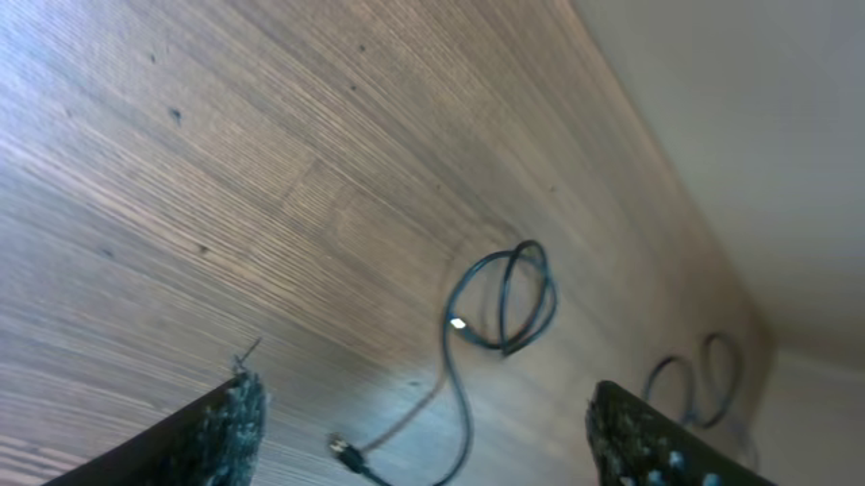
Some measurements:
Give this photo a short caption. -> Black cables on a wood-grain surface
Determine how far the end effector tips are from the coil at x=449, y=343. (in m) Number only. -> 0.294
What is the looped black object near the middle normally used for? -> It is normally used to connect devices so they can carry power or data.
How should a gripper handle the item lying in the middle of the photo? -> Grip it gently, without kinking it
